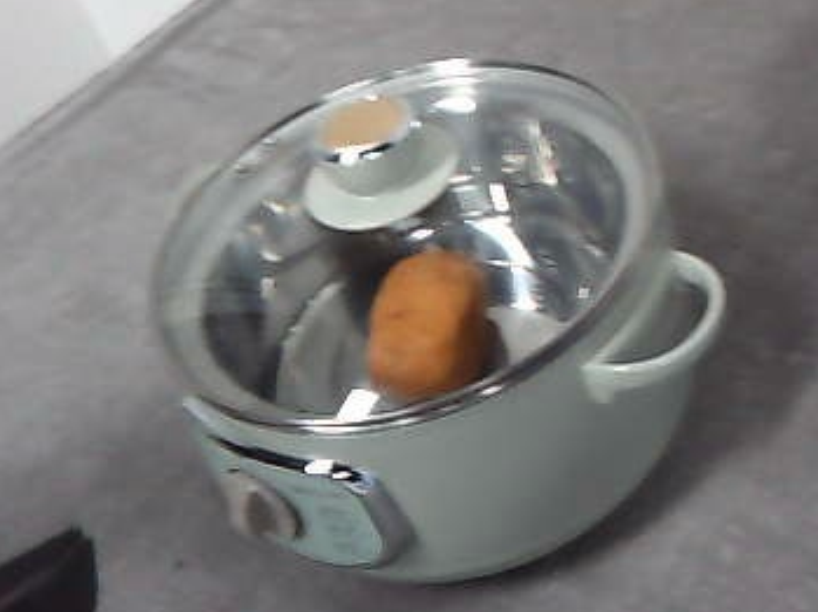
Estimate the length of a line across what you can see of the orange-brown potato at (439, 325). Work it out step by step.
True span ≈ 5.7 cm
Edges: (371, 325), (488, 325)
Span in pixels = 488 - 371 = 117 px
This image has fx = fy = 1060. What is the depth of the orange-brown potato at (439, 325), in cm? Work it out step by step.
Depth = focal length × true span / span in pixels = 1060 × 5.7 / 117 = 51.6 cm
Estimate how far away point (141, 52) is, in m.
0.96
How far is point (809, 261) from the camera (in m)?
0.59
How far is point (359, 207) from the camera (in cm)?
44.2
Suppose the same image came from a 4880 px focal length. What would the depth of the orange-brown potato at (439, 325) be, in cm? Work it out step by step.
Depth = focal length × true span / span in pixels = 4880 × 5.7 / 117 = 237.7 cm
